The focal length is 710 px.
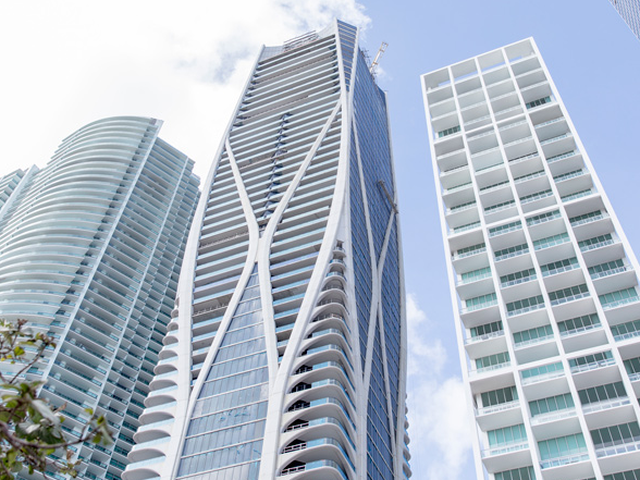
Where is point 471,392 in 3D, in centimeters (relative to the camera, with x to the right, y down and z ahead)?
(1054, 1058, 4963)

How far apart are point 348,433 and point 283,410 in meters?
6.27

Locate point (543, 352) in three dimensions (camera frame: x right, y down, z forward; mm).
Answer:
(15563, 7802, 49827)

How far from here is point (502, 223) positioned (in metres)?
59.5

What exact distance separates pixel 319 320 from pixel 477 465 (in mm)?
31593

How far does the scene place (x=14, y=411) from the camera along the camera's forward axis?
7.22 metres

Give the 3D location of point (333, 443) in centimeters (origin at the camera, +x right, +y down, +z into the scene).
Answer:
(118, 1761, 6172)

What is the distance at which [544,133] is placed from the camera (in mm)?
68361

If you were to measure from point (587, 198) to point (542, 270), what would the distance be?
7.76 metres

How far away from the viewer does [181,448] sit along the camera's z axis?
65.4 meters

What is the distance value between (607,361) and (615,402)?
2.96 m

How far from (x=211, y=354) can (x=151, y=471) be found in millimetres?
13951

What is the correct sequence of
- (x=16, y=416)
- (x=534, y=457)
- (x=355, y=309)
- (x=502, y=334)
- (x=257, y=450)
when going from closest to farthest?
(x=16, y=416)
(x=534, y=457)
(x=502, y=334)
(x=257, y=450)
(x=355, y=309)

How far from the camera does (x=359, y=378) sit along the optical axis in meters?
72.7

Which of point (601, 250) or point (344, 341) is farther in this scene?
point (344, 341)

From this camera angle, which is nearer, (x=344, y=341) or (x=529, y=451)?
(x=529, y=451)

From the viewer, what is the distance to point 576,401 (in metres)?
44.9

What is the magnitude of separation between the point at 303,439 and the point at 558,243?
27501 mm

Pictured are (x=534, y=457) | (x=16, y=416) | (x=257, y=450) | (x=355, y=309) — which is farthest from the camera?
(x=355, y=309)

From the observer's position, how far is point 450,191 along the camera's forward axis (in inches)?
2556

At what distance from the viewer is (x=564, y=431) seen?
4490cm

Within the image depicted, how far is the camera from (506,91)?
75.4 meters

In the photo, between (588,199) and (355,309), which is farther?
(355,309)
